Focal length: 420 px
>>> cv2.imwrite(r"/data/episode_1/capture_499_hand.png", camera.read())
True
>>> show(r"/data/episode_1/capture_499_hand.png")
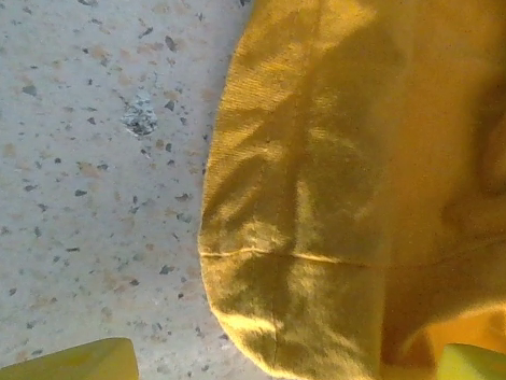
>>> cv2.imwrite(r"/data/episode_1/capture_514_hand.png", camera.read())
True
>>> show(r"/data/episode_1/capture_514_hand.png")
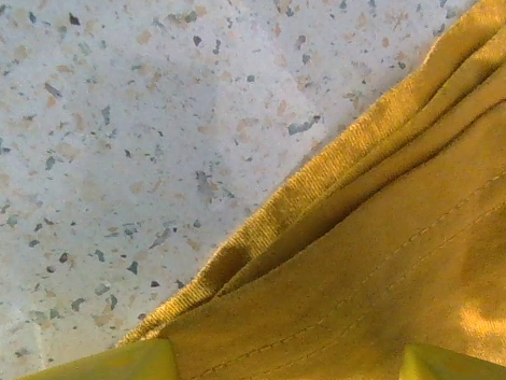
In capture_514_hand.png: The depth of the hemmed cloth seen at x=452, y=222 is 3.8in.
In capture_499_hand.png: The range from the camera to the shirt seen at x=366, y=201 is 3.9in.
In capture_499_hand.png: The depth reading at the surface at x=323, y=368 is 3.8in.
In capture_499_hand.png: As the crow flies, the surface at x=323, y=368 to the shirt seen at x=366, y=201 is 1.6in.
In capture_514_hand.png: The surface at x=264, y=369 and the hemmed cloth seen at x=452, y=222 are 2.2in apart.
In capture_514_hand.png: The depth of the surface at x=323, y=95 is 3.7in.
